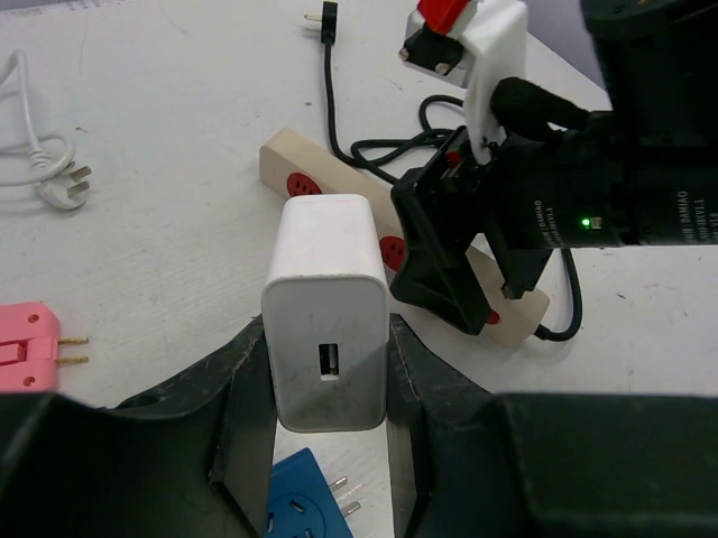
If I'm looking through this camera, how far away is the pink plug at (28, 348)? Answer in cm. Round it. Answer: It's 26 cm away.
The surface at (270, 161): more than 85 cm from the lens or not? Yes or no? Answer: no
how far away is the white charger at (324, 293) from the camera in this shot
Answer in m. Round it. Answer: 0.11 m or so.
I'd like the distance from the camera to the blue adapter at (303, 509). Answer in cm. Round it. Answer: 20 cm, roughly.
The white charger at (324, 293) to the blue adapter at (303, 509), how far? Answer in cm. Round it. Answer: roughly 14 cm
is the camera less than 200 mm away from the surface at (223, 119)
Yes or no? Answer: no
